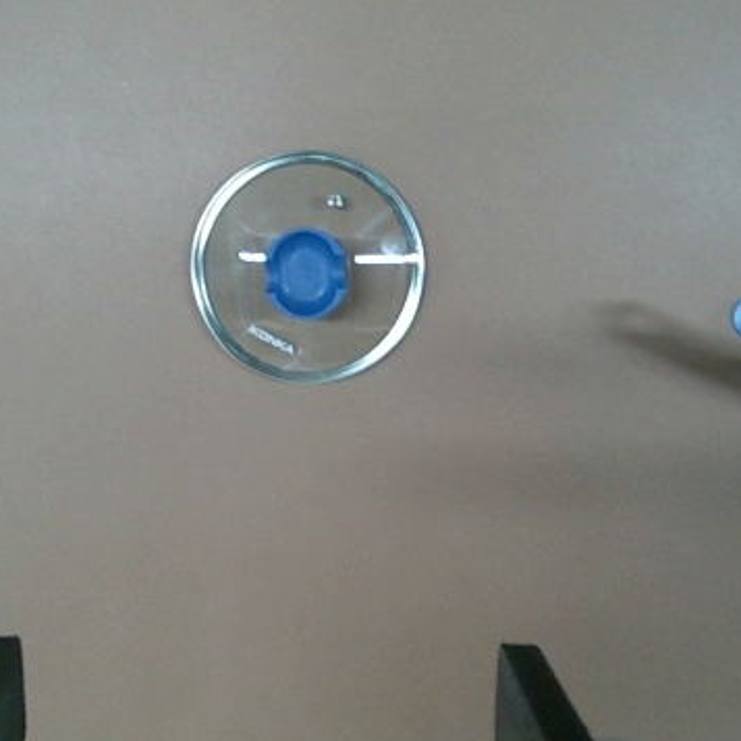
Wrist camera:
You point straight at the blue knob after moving 0.7 cm to the right and 11.3 cm up.
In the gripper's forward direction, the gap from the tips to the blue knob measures 39.7 cm.
